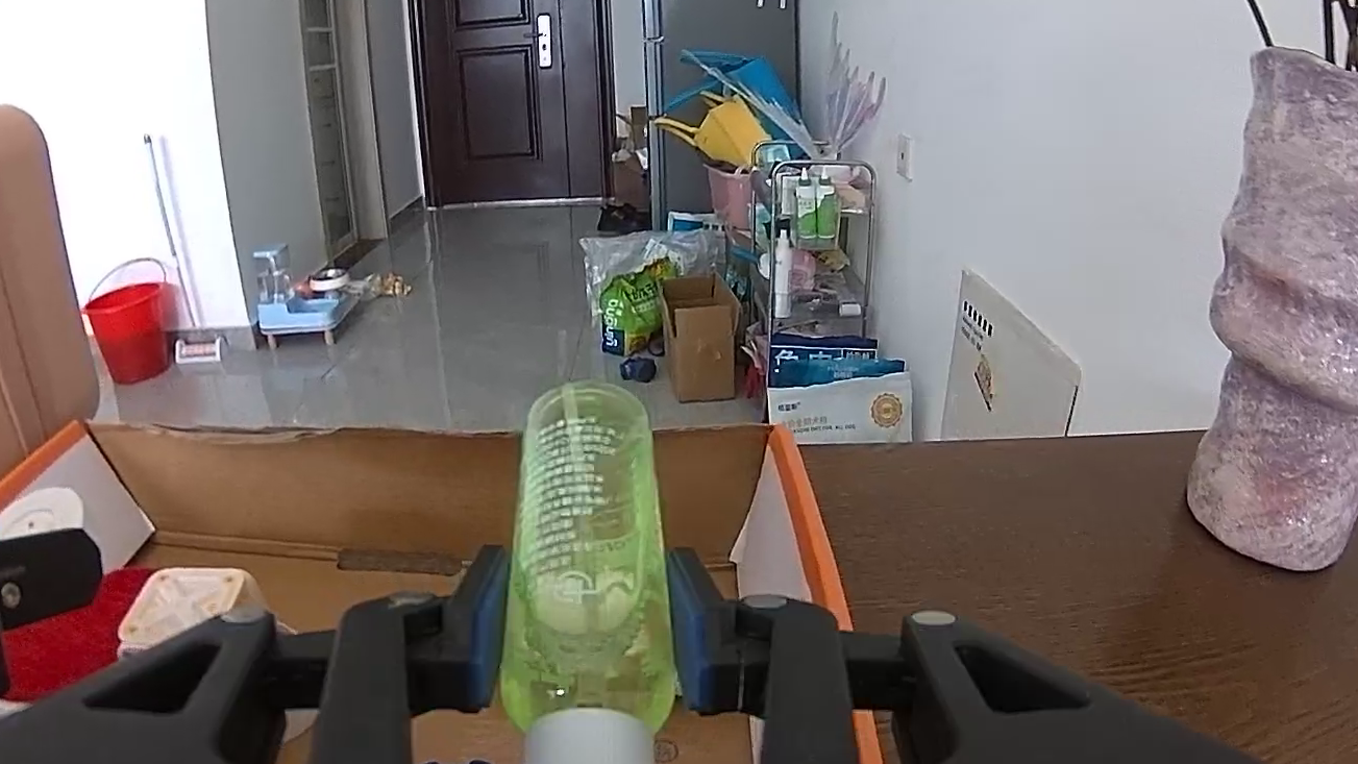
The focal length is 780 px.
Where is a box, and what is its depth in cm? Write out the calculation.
Position in the image: (698, 310)
Endpoints: (665, 340), (735, 336)
Size in pixels = √((735 - 665)² + (340 - 336)²) = 70 px
Physical size ≈ 18.7 cm
Distance from the camera = focal length × physical size / size in pixels = 780 × 18.7 / 70 = 208.4 cm
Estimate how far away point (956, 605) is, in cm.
28.5
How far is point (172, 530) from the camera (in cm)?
34.0
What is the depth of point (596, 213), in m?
4.243
